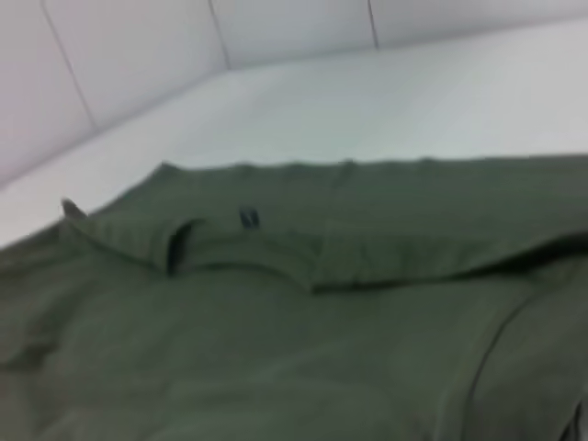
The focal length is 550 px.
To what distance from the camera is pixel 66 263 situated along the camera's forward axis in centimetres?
52.9

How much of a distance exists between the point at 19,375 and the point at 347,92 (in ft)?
2.006

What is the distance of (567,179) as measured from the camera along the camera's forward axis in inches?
17.23

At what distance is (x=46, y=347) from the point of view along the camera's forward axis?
408mm

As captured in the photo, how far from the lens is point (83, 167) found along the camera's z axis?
864 millimetres

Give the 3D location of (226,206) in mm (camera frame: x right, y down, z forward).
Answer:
(-72, -16, 553)

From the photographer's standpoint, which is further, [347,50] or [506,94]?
[347,50]

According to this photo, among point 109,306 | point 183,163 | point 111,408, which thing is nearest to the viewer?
point 111,408

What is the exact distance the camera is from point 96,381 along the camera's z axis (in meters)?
0.358

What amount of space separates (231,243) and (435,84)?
0.430 metres

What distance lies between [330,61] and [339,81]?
160 mm

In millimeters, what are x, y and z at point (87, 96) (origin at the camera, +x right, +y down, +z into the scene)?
(-382, -227, 1014)

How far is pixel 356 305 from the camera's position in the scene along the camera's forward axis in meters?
0.365

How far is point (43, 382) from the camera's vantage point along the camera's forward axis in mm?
371

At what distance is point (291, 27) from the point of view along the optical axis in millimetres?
1124

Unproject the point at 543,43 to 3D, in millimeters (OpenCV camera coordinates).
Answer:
(345, -253, 793)

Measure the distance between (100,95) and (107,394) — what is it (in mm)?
809

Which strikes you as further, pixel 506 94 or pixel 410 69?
pixel 410 69

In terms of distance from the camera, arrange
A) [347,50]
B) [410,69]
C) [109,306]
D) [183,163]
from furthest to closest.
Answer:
[347,50]
[410,69]
[183,163]
[109,306]

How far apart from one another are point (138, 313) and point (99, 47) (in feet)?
2.486

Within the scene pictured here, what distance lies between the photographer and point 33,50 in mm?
924

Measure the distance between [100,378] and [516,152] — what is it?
0.390 metres
